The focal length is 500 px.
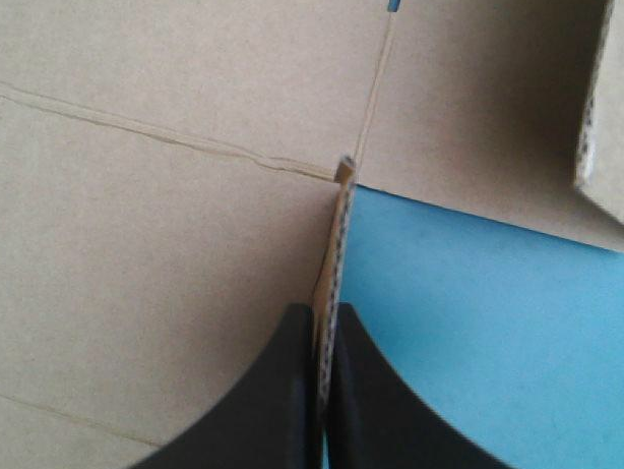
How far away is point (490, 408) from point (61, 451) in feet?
0.483

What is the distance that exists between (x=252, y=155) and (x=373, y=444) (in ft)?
0.410

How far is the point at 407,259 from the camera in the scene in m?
0.176

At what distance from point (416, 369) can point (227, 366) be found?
65 millimetres

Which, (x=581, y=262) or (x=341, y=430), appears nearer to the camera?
(x=341, y=430)

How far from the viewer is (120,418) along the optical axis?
17.8cm

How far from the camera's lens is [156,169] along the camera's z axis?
17.7 centimetres

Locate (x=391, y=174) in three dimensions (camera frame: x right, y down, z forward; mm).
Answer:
(28, -21, 175)

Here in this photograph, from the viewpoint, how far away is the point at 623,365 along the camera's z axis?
0.175 metres

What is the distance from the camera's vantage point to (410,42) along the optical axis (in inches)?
6.89

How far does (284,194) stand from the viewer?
176 millimetres

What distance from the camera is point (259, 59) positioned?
0.176 metres

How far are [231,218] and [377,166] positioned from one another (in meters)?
0.055

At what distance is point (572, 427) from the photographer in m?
0.176

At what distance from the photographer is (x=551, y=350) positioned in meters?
0.175

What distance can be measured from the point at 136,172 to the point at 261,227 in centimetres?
4.8

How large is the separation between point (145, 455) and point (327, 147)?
12.3 cm

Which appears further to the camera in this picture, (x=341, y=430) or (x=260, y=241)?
(x=260, y=241)

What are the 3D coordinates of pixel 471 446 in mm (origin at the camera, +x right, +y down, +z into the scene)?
(21, 28, 68)

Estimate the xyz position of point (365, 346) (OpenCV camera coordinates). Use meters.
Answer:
(0.010, 0.022, 0.098)

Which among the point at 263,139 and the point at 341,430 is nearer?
the point at 341,430
